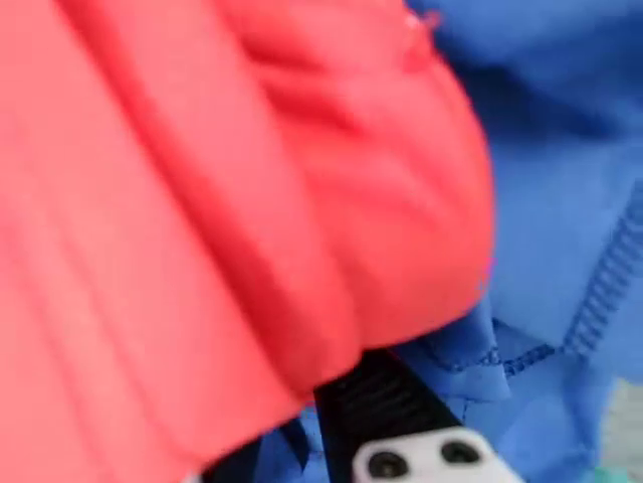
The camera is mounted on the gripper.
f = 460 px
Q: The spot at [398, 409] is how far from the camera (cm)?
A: 8.7
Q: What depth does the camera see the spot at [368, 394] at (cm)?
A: 9.2
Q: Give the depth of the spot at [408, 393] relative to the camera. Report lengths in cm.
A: 9.1
